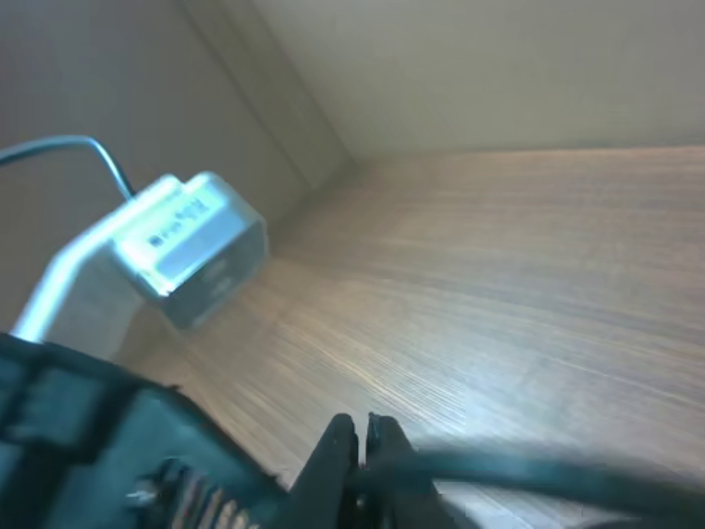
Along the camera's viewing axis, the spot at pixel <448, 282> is 51.8 cm out.
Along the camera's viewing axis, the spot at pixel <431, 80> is 66.2 cm out.
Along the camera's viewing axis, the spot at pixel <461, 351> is 43.6 cm out.
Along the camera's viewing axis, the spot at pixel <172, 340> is 79.1 cm out.
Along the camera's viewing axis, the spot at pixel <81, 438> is 11.0 cm out.
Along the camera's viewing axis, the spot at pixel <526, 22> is 50.5 cm out.
